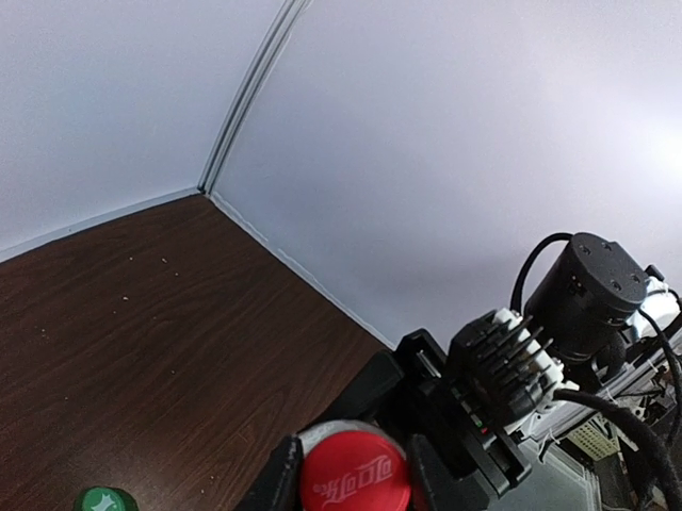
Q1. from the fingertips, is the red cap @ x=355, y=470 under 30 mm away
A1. Yes

